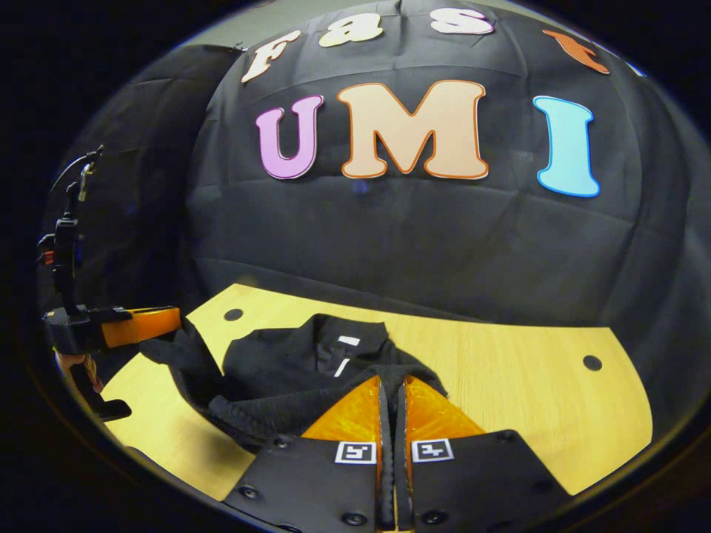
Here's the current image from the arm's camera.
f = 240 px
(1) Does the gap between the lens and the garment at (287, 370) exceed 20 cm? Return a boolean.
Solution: True
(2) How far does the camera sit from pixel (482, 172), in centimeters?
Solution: About 46.1 cm
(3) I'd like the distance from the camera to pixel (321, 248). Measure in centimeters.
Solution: About 71.1 cm
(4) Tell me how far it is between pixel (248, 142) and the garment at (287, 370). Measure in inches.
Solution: About 30.1 in
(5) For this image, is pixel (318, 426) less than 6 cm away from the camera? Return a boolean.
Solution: False
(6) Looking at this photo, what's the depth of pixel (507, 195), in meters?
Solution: About 0.452 m
